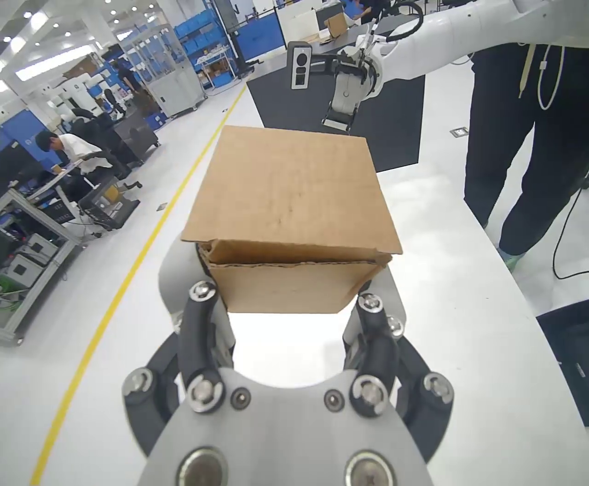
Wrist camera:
Identify the one closer to the camera: the spot at column 181, row 90 or the spot at column 239, row 135. Return JSON.
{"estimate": "spot at column 239, row 135"}

How far does the spot at column 191, row 151 lie from the point of view of this shot, in metres? Return JSON.
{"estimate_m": 3.48}

Check whether the distance from the camera to the spot at column 87, row 166 exceeds 4 m. Return JSON.
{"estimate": false}

From the camera's viewpoint, is the spot at column 212, row 353 closer in than the spot at column 57, row 240? Return JSON.
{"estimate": true}

How far is the spot at column 57, row 92 to the spot at column 239, row 135, in metres? Return JSON.
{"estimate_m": 5.12}

